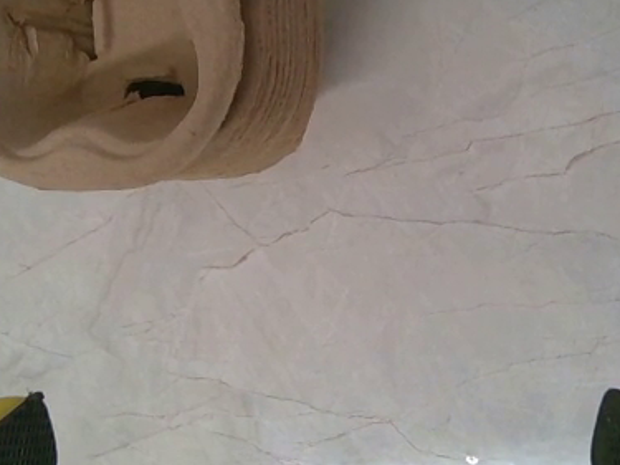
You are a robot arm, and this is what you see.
How far away does point (498, 254) sit from the point where this was shot? Tell me briefly.

That's 23.7 cm.

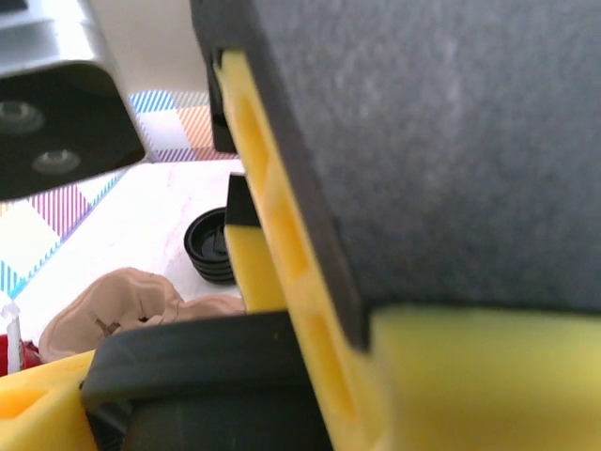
How far away does point (77, 272) sit from the point where this was shot? Tell me briefly.

That's 52.4 cm.

